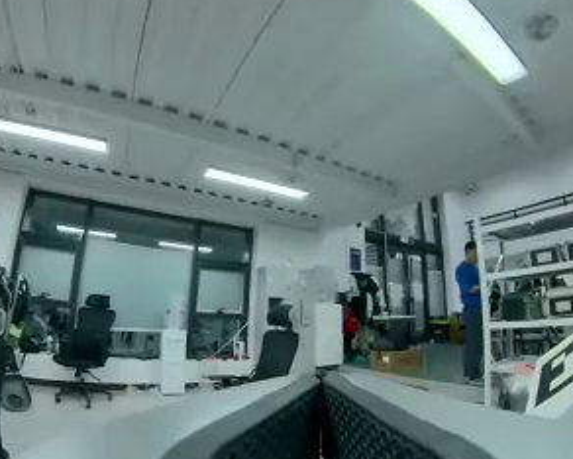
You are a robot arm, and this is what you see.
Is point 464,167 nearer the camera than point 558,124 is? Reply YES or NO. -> NO
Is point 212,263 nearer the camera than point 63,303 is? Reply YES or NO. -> NO
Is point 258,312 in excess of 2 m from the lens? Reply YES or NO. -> YES
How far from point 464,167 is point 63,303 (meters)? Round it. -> around 5.6 m
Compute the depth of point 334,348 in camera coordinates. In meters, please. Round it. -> around 4.8 m
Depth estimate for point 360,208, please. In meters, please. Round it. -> around 4.8 m
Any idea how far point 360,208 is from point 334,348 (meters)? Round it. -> around 2.4 m
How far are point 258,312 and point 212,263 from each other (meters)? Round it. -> around 1.1 m
